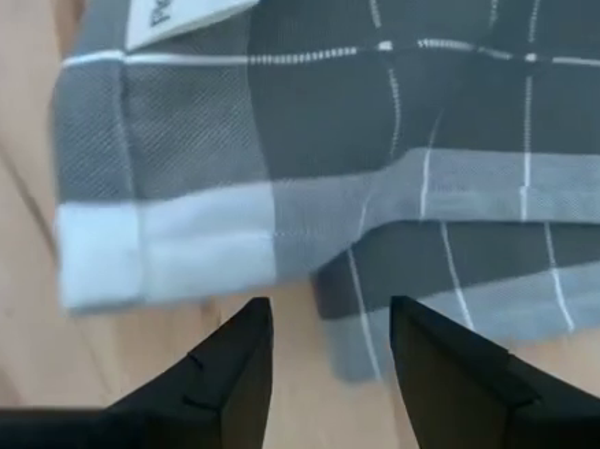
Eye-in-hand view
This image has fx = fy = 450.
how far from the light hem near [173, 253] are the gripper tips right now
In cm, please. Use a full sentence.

The gap between the jaw tips and the light hem near [173, 253] is about 4.3 centimeters.

